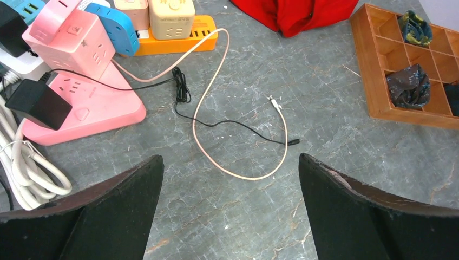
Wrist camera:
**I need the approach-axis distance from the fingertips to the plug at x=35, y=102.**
8.9 centimeters

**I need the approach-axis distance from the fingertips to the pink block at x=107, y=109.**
12.3 centimeters

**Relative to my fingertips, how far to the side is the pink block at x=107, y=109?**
left 15.3 centimeters

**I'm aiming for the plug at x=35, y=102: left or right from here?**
left

